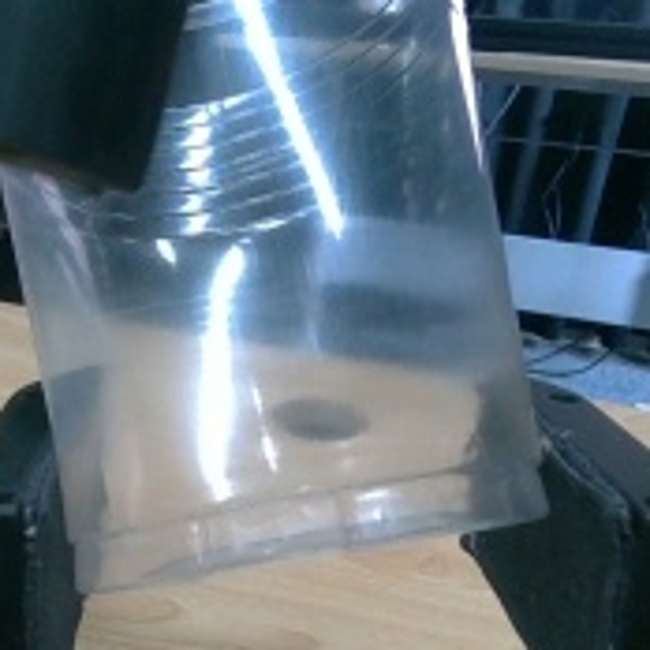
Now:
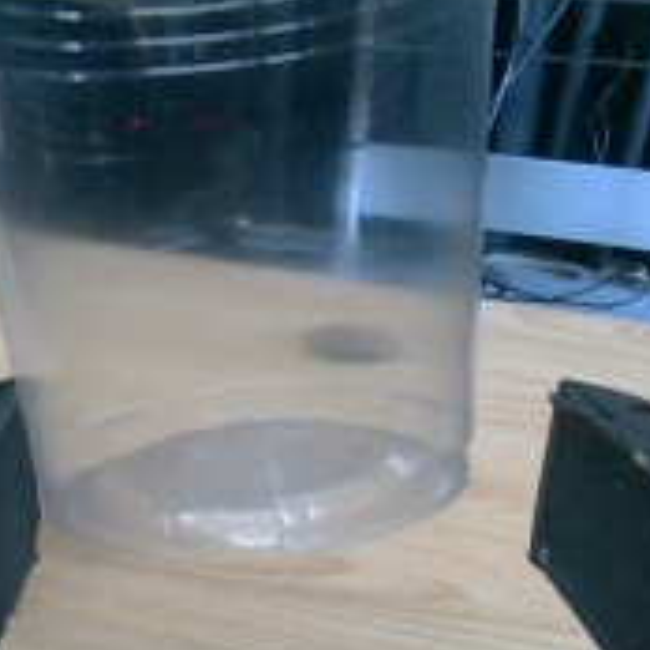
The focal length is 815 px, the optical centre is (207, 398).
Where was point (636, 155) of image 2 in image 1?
[587, 231]
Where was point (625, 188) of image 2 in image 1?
[578, 262]
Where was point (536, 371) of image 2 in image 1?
hidden
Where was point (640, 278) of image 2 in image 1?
[594, 348]
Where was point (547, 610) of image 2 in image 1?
out of view
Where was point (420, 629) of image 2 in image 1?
out of view
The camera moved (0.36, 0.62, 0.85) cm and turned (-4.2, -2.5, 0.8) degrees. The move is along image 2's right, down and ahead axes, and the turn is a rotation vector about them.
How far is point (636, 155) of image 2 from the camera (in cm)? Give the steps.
Match in image 1: (587, 231)
Lens distortion: small
With the camera's turn undone = (587, 231) rotated by (4.2, 2.5, -0.8) degrees = (636, 157)
Shift in y = 157 - 155 = 2 px, too small to triangulate
Depth by eye ≈ 186.6 cm
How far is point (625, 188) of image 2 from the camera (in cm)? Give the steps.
Match in image 1: (578, 262)
Lens distortion: small
With the camera's turn undone = (578, 262) rotated by (4.2, 2.5, -0.8) degrees = (626, 190)
Shift in y = 190 - 188 = 2 px, too small to triangulate
Depth by eye ≈ 154.6 cm
